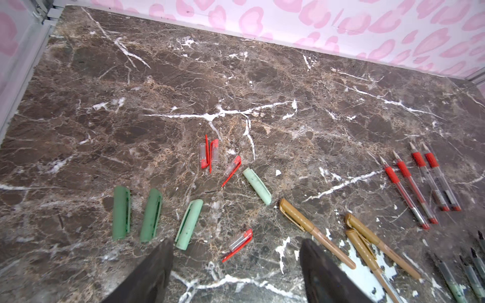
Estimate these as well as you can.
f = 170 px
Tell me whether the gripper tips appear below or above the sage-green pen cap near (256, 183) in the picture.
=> In the picture, the gripper tips are below the sage-green pen cap near (256, 183).
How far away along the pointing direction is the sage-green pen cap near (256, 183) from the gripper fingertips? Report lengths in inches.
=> Looks like 5.6in.
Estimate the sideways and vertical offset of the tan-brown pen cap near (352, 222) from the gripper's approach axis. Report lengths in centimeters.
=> Move the gripper 18.2cm right and 12.6cm down.
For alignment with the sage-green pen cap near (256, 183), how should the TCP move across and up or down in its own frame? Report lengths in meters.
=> It's 0.029m right and 0.067m down.
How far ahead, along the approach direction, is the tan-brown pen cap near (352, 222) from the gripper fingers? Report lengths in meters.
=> 0.127m.
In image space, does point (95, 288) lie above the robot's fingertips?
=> No.
